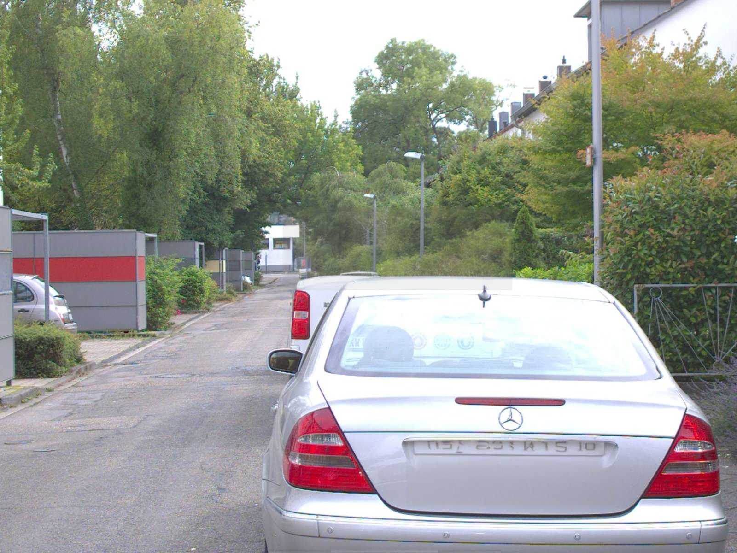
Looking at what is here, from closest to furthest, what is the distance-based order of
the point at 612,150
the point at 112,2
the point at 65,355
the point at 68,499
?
the point at 68,499 → the point at 612,150 → the point at 65,355 → the point at 112,2

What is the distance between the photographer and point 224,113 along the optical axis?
52.2 metres

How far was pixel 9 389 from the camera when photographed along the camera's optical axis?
19.4m

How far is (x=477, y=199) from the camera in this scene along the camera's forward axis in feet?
117

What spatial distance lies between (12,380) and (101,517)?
1027cm

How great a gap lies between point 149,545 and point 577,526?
372 centimetres

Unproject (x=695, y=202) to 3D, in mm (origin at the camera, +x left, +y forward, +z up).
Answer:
(-3134, 15129, 698)

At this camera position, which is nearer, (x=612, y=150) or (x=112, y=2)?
(x=612, y=150)

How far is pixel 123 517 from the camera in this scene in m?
9.67

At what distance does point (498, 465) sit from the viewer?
5479 mm

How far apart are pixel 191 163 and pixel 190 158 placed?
18cm

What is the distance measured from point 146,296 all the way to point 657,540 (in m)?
30.2

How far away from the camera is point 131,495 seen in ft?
34.2

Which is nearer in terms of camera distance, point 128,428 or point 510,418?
point 510,418

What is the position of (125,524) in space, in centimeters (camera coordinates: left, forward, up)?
(143, 930, -145)

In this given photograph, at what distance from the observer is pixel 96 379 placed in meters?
22.0

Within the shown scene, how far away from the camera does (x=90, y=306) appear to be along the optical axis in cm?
3489

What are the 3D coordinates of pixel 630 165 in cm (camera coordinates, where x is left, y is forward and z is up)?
(-314, 1893, 132)

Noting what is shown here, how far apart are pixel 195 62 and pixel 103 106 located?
3251 millimetres

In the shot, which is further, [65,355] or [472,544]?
[65,355]

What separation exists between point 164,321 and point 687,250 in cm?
2471

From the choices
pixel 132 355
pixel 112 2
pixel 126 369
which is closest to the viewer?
pixel 126 369

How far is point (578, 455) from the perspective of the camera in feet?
17.8
